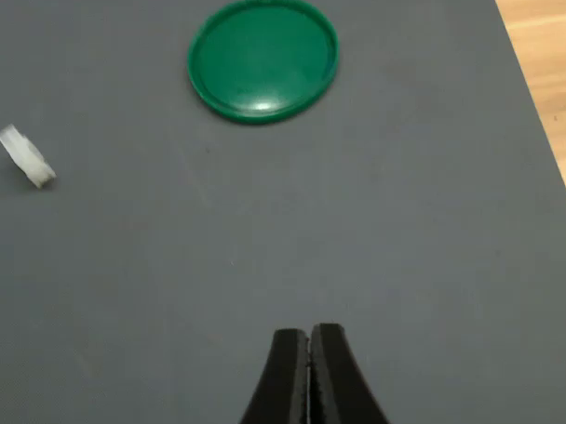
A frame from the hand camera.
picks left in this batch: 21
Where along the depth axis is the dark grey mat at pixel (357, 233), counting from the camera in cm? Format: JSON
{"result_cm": 28.3}
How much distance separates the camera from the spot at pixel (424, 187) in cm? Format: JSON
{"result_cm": 28.9}
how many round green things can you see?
There is one.
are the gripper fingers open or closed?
The fingers look closed or very nearly closed.
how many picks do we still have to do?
21 picks
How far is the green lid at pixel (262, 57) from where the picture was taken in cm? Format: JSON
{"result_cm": 33.5}
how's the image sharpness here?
a bit soft, slightly blurry
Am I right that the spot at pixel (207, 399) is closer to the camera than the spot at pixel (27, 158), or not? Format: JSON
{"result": true}
